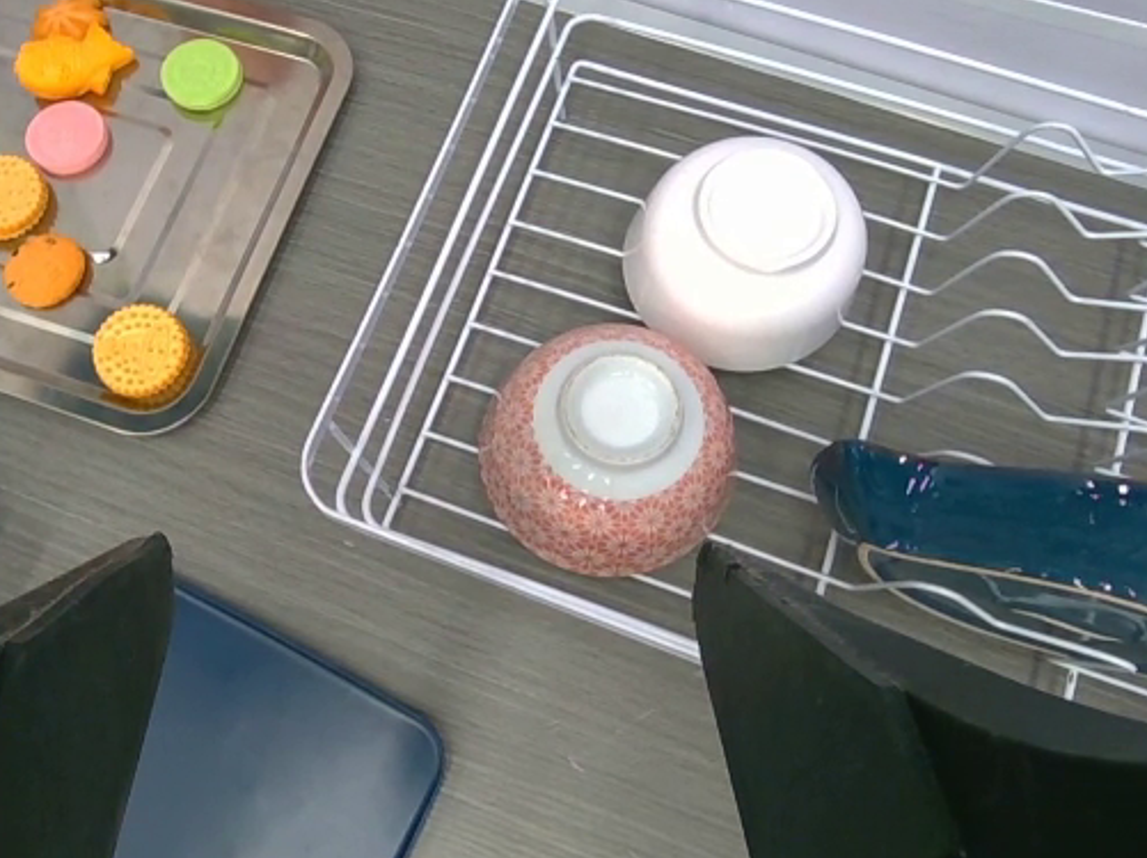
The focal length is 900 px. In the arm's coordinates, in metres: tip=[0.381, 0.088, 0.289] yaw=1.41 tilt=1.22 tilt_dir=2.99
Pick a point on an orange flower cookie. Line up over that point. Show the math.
Orange flower cookie: at (1, 193)
Spot straight below the gripper: (459, 697)
Offset right in the picture ≈ -0.244 m
Offset up in the picture ≈ 0.257 m
Picture right, in the arm's axes = (cos(yaw), sin(yaw)) = (cos(1.41), sin(1.41)) = (0.160, 0.987)
Picture up, in the arm's axes = (-sin(yaw), cos(yaw)) = (-0.987, 0.160)
Move = offset right · picture right + offset up · picture up = -0.244 · (0.160, 0.987) + 0.257 · (-0.987, 0.160) = (-0.293, -0.200) m
New position = tip + move = (0.381, 0.088) + (-0.293, -0.200) = (0.088, -0.112) m
Distance to move = √((-0.293)² + (-0.200)²) = 0.355 m
Lined up before the move (within 0.02 m)? 0.355 ≥ 0.02, so no
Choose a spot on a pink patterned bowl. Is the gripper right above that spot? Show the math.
Pink patterned bowl: at (607, 451)
Spot straight below the gripper: (459, 697)
Offset right in the picture ≈ 0.060 m
Offset up in the picture ≈ 0.088 m
Picture right, in the arm's axes = (cos(yaw), sin(yaw)) = (cos(1.41), sin(1.41)) = (0.160, 0.987)
Picture up, in the arm's axes = (-sin(yaw), cos(yaw)) = (-0.987, 0.160)
Move = offset right · picture right + offset up · picture up = 0.060 · (0.160, 0.987) + 0.088 · (-0.987, 0.160) = (-0.077, 0.073) m
New position = tip + move = (0.381, 0.088) + (-0.077, 0.073) = (0.304, 0.161) m
Distance to move = √((-0.077)² + 0.073²) = 0.106 m
Lined up (within 0.02 m)? 0.106 ≥ 0.02, so no
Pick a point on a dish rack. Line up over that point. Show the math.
Dish rack: at (1003, 149)
Spot straight below the gripper: (459, 697)
Offset right in the picture ≈ 0.263 m
Offset up in the picture ≈ 0.251 m
Picture right, in the arm's axes = (cos(yaw), sin(yaw)) = (cos(1.41), sin(1.41)) = (0.160, 0.987)
Picture up, in the arm's axes = (-sin(yaw), cos(yaw)) = (-0.987, 0.160)
Move = offset right · picture right + offset up · picture up = 0.263 · (0.160, 0.987) + 0.251 · (-0.987, 0.160) = (-0.206, 0.300) m
New position = tip + move = (0.381, 0.088) + (-0.206, 0.300) = (0.175, 0.388) m
Distance to move = √((-0.206)² + 0.300²) = 0.364 m
Lined up before the move (within 0.02 m)? 0.364 ≥ 0.02, so no
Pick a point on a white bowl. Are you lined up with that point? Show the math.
White bowl: at (745, 245)
Spot straight below the gripper: (459, 697)
Offset right in the picture ≈ 0.123 m
Offset up in the picture ≈ 0.179 m
Picture right, in the arm's axes = (cos(yaw), sin(yaw)) = (cos(1.41), sin(1.41)) = (0.160, 0.987)
Picture up, in the arm's axes = (-sin(yaw), cos(yaw)) = (-0.987, 0.160)
Move = offset right · picture right + offset up · picture up = 0.123 · (0.160, 0.987) + 0.179 · (-0.987, 0.160) = (-0.157, 0.150) m
New position = tip + move = (0.381, 0.088) + (-0.157, 0.150) = (0.224, 0.238) m
Distance to move = √((-0.157)² + 0.150²) = 0.217 m
Lined up (within 0.02 m)? 0.217 ≥ 0.02, so no
